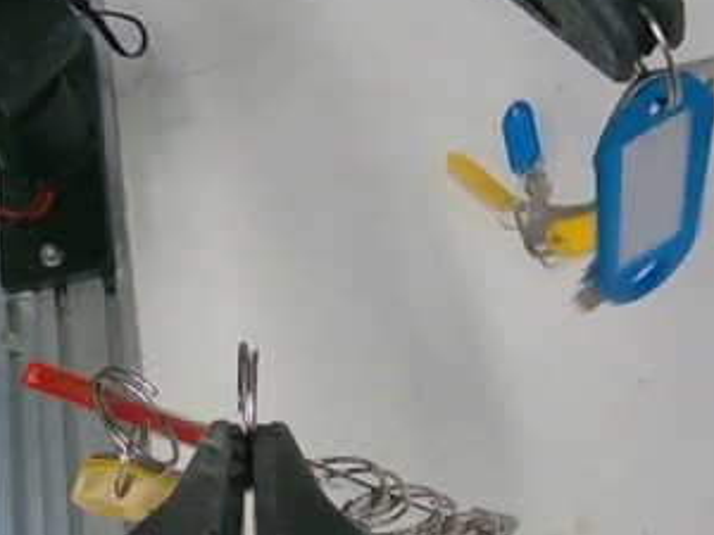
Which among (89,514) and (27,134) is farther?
(27,134)

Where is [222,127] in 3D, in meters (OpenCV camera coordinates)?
(-0.085, -0.088, 0.585)

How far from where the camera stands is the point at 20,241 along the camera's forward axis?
54.9 centimetres

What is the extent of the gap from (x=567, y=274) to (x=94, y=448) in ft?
0.886

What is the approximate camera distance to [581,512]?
1.449 feet

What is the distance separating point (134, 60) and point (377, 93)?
0.554ft

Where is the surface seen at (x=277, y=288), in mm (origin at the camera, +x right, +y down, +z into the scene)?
(-45, 12, 520)

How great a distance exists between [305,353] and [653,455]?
18.0 cm

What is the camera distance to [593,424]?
1.521ft

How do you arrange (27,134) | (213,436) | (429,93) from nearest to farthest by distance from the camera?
(213,436), (27,134), (429,93)

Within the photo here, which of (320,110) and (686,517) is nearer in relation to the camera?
(686,517)

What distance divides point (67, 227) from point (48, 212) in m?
0.018

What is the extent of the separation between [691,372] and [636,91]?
1.178ft

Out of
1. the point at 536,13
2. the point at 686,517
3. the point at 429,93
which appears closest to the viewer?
the point at 536,13

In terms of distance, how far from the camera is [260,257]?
1.744 feet

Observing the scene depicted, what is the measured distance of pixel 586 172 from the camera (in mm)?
542

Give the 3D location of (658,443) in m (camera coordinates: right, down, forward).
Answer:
(0.144, 0.085, 0.456)

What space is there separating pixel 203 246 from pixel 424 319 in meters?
0.138

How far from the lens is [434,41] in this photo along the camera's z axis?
60.4 centimetres

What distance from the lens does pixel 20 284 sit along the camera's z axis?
1.750 ft

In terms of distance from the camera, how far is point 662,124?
0.149 m

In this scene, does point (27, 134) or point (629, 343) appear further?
point (27, 134)

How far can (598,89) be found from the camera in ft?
1.873
